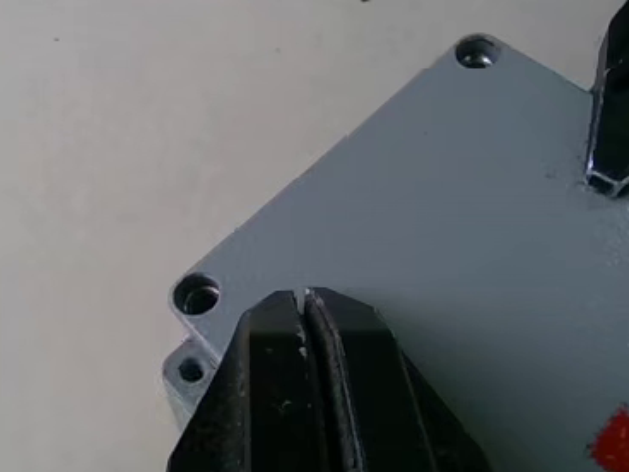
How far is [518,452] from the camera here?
9.6 centimetres

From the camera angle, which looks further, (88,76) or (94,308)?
(88,76)

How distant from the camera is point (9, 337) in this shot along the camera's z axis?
0.523ft

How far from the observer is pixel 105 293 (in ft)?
0.556

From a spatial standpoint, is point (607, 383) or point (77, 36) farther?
point (77, 36)

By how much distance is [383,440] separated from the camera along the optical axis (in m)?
0.065

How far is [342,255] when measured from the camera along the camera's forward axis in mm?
115

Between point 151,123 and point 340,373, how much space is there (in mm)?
150

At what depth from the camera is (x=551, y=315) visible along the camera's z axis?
107mm

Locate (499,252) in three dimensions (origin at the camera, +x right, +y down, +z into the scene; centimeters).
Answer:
(3.0, 0.3, 11.3)

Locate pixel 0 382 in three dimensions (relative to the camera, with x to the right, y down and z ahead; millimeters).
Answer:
(-75, 35, 152)

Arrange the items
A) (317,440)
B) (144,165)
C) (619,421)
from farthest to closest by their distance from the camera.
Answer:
(144,165)
(619,421)
(317,440)

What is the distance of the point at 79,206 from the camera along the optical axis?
18.4 centimetres

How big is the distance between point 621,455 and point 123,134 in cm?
15.8

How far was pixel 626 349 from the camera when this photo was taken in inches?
4.04

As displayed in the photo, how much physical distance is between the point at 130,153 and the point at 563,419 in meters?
0.143

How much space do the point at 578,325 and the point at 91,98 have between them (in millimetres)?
161

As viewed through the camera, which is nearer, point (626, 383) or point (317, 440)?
point (317, 440)

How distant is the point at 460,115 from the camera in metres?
0.126

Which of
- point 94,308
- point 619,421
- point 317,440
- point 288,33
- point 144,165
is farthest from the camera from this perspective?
point 288,33

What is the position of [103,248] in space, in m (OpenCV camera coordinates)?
(-0.057, 0.003, 0.177)

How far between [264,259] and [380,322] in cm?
3.3

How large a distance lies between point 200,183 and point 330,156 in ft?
0.254
